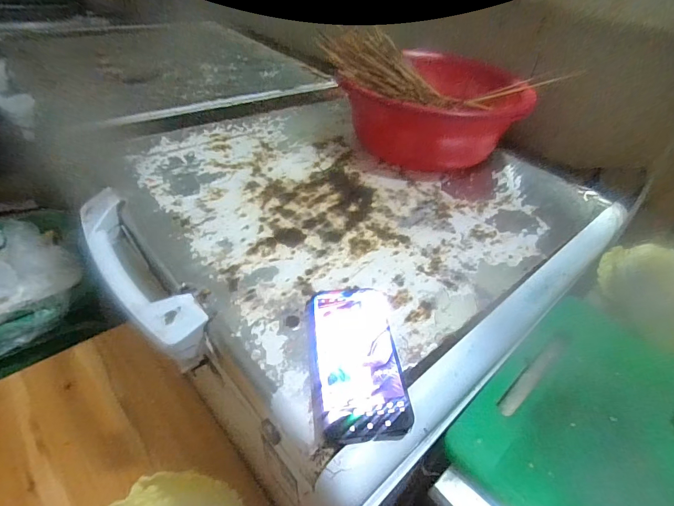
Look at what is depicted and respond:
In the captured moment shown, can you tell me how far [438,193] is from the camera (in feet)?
1.999

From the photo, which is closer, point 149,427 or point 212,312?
point 212,312

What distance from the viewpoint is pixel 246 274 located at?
453 millimetres

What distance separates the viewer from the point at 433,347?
1.255 ft

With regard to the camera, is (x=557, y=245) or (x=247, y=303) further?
(x=557, y=245)

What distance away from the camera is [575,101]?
665 mm

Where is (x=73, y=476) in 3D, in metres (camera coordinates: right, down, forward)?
(-0.410, 0.350, 0.626)

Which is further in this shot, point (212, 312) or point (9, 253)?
point (9, 253)

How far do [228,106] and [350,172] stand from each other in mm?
351

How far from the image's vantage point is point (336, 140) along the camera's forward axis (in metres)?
0.741

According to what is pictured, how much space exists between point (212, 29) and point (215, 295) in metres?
1.167

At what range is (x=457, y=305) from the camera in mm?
425

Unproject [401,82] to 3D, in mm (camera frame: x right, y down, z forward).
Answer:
(124, -322, 705)

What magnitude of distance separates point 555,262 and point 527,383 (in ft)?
0.550

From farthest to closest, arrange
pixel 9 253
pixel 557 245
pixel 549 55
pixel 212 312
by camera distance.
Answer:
pixel 9 253, pixel 549 55, pixel 557 245, pixel 212 312

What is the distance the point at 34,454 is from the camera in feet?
2.143

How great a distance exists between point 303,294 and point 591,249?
43.6 centimetres

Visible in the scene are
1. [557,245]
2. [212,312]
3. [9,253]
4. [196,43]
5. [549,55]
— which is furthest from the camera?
[196,43]

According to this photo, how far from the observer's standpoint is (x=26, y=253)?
99.6 centimetres

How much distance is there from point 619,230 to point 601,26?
0.341 metres

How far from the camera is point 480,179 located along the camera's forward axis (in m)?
0.650

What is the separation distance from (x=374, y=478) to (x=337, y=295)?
17.7 cm

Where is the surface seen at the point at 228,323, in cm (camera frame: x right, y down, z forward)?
(-11.0, 7.3, 40.1)
